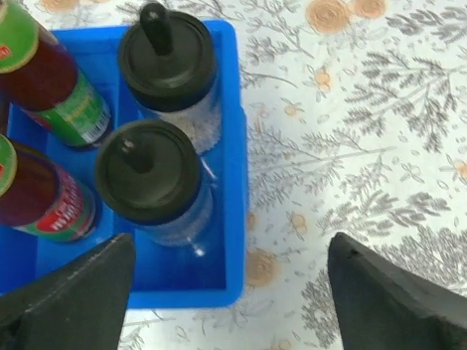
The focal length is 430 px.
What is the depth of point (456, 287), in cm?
33.0
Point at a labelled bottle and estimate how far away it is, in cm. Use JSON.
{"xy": [30, 66], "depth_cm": 25.6}
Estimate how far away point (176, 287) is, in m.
0.342
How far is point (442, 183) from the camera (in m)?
0.352
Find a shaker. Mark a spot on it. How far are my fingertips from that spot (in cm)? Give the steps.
Where the fingertips would meet: pixel (229, 242), depth ≈ 14.9 cm
Shaker: pixel (167, 53), depth ≈ 26.2 cm
Forward = object depth - fingertip depth = 26.2 - 14.9 = 11.3 cm
Right of the fingertips ≈ -3.8 cm
Down from the fingertips ≈ -10.2 cm
Distance = sqrt(forward^2 + right^2 + down^2) = sqrt(11.3^2 + (-3.8)^2 + (-10.2)^2) = 15.7 cm
